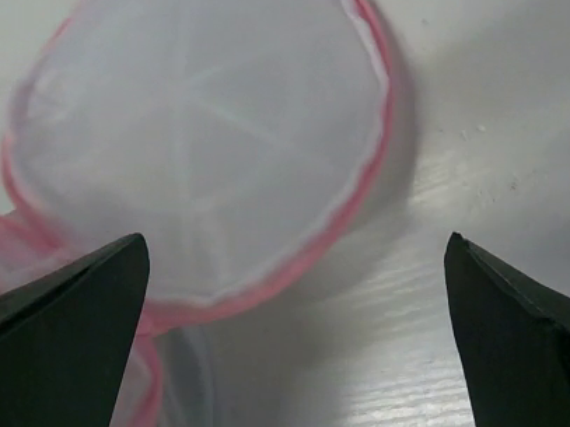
**Which object, the surface at (307,394) or the surface at (486,312), has more distance to the camera?**
The surface at (307,394).

**Give me the range from the camera to the surface at (318,248). Use cm.**
22.5 centimeters.

**How distant is the surface at (297,101) from the surface at (486,312)? Use cm.**
13.6 centimeters.

**Estimate how far from the lens the surface at (300,233) is. Use cm.**
22.0 centimeters.

